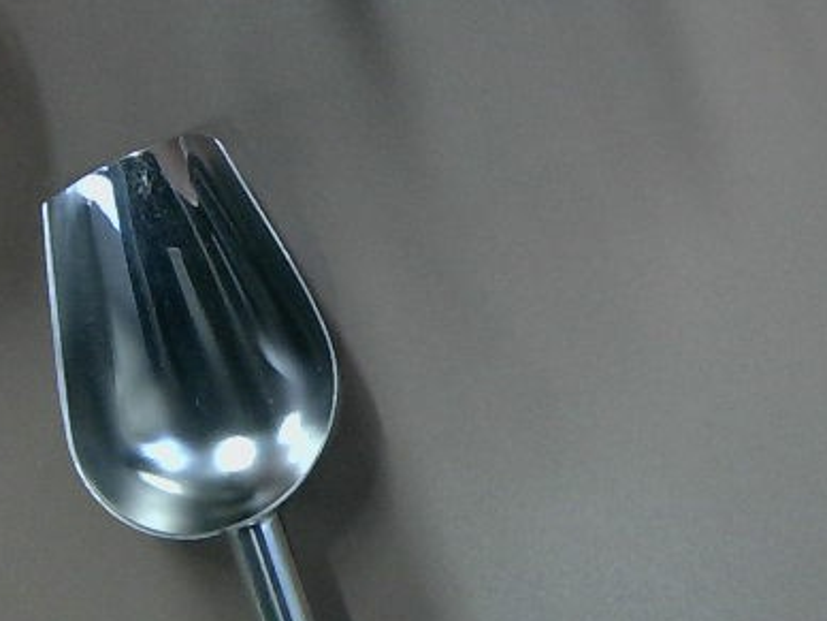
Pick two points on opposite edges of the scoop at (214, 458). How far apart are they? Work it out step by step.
True size ≈ 8.6 cm
Edge pixels: (80, 473), (326, 446)
Apparent size = √((326 - 80)² + (473 - 446)²) = 247 px
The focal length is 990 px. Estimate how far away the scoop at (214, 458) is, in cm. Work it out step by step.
Distance = focal length · true size / apparent size = 990 · 8.6 / 247 = 34.5 cm
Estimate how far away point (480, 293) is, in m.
0.381
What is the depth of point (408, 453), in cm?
38.0
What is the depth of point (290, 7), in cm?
38.1
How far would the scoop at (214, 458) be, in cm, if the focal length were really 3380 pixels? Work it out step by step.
Distance = focal length · true size / apparent size = 3380 · 8.6 / 247 = 117.7 cm
